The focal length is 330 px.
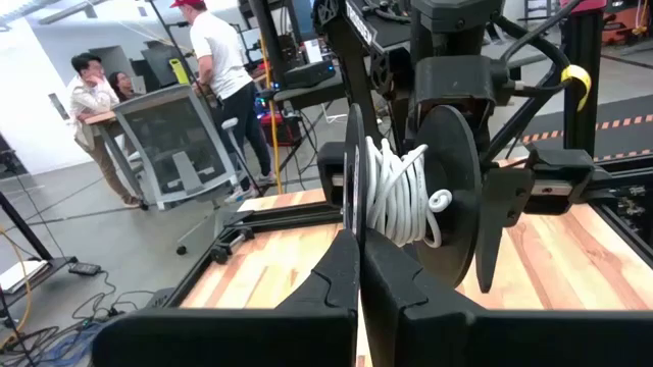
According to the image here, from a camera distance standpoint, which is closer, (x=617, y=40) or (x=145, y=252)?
(x=145, y=252)

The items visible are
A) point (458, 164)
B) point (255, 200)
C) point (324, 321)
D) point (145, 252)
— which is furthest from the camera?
point (145, 252)

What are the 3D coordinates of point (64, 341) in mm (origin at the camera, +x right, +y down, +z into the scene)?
(-1490, 872, 1843)

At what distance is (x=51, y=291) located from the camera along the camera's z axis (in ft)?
7.875

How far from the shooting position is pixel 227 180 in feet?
7.381

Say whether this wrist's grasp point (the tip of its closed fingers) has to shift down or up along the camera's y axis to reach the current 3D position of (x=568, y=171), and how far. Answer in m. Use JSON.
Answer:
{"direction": "up", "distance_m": 0.029}

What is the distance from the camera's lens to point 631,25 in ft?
12.699

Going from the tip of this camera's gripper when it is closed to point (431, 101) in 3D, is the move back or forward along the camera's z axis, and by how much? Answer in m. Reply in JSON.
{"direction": "forward", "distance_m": 0.104}

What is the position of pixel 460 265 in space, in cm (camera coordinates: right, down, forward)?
(4.5, 2.7, 11.3)

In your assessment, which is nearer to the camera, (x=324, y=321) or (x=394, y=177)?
(x=324, y=321)

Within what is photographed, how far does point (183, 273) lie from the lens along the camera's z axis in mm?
2170

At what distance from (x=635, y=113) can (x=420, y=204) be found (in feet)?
10.574

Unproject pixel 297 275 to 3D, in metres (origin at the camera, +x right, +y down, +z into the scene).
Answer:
(-0.058, 0.165, 0.610)

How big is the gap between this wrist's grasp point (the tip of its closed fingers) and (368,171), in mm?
27

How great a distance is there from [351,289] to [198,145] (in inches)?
91.06

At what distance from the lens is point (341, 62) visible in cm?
56.1

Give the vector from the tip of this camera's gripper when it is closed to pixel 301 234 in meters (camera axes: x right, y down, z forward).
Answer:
(-0.071, 0.089, 0.627)

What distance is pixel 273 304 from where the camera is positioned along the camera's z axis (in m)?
0.558

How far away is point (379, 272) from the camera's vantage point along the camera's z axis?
73 millimetres

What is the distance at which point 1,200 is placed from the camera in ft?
7.692

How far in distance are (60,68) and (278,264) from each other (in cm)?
586.7

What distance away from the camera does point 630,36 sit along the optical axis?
3.899m

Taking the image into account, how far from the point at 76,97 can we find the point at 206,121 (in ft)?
5.477

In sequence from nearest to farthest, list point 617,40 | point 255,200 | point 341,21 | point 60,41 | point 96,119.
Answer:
point 341,21
point 255,200
point 96,119
point 617,40
point 60,41

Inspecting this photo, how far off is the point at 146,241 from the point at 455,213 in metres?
3.102

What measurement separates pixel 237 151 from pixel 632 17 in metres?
4.805

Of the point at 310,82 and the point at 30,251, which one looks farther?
the point at 30,251
